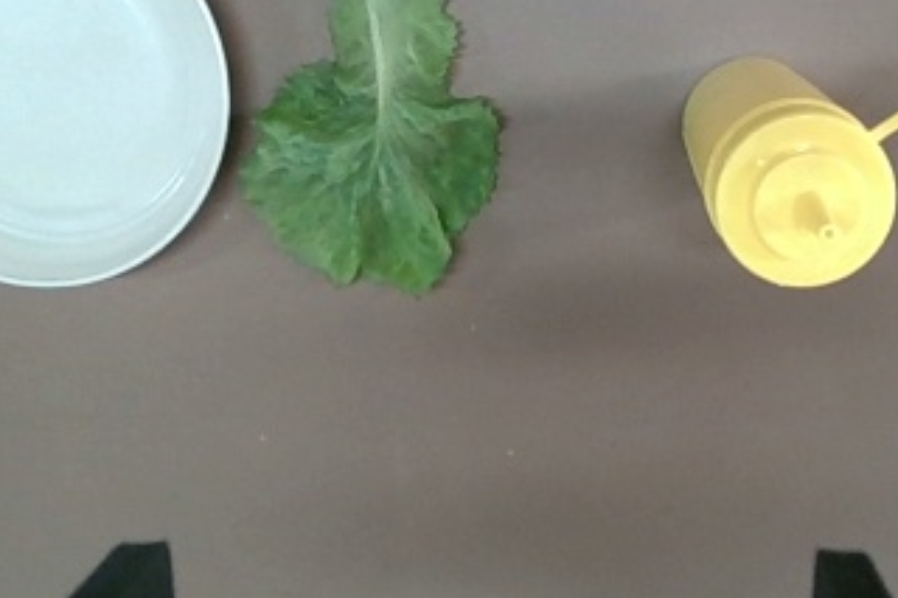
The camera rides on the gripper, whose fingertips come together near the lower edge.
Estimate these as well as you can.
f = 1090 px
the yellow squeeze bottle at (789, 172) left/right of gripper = Right.
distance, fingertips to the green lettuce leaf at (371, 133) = 37.2 cm.
